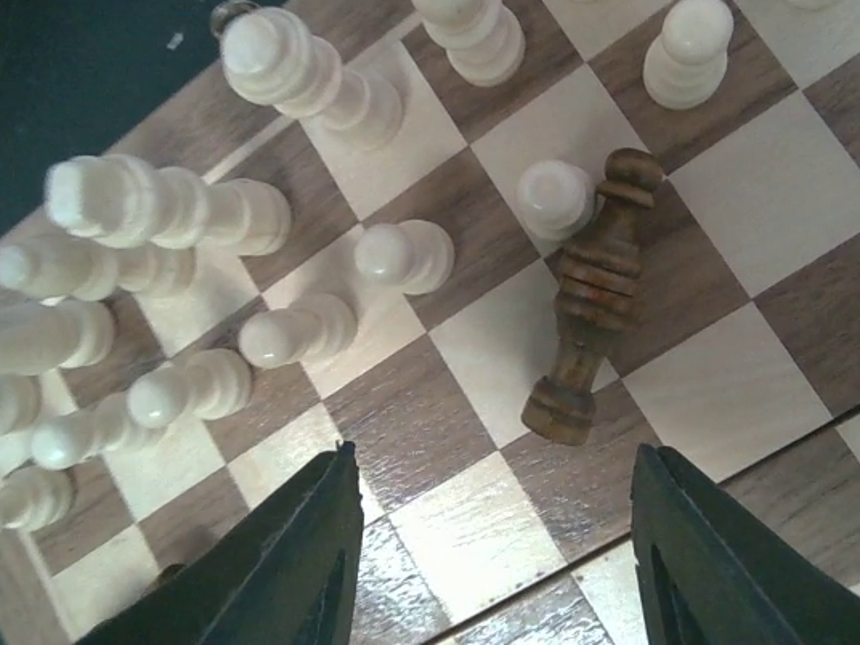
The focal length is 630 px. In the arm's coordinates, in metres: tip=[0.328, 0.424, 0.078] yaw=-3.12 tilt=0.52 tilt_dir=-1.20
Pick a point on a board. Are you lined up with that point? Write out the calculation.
Board: pixel (807, 352)
Where the gripper would land: (523, 435)
Gap right in the picture ≈ 0.055 m
Gap up in the picture ≈ 0.017 m
Picture right, in the arm's axes = (cos(yaw), sin(yaw)) = (cos(-3.12), sin(-3.12)) = (-1.000, -0.022)
Picture up, in the arm's axes = (-sin(yaw), cos(yaw)) = (0.022, -1.000)
Move = gap right * picture right + gap up * picture up = 0.055 * (-1.000, -0.022) + 0.017 * (0.022, -1.000) = (-0.055, -0.018) m
Target = tip + move = (0.328, 0.424) + (-0.055, -0.018) = (0.273, 0.406) m
Length of the move = sqrt((-0.055)^2 + (-0.018)^2) = 0.058 m
Lined up (within 0.02 m)? 0.058 >= 0.02, so no
